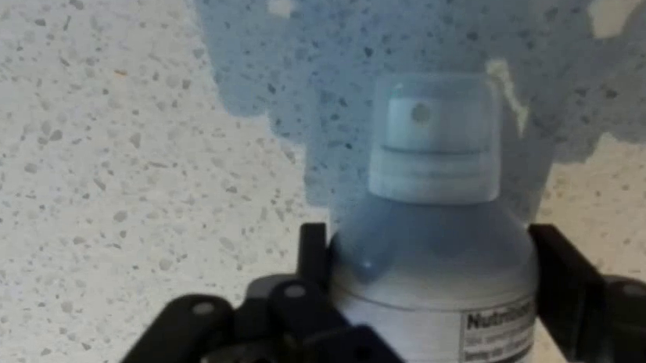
What's the range from the camera to the spray bottle seen at (434, 256)? No need to be exact. -> 14 cm
What's the range from the camera to pixel (482, 249)? No need to be exact. -> 14 cm
What's the range from the camera to pixel (49, 260)? No need to be exact. -> 20 cm
What's the range from the camera to pixel (376, 222)? No need to be exact. -> 15 cm
What's the range from the camera to pixel (92, 245)? No need to be exact. -> 19 cm
What's the range from the camera to pixel (57, 292)? No need to be exact. -> 20 cm
Farther one, pixel (551, 106) or pixel (411, 245)? -> Pixel (551, 106)
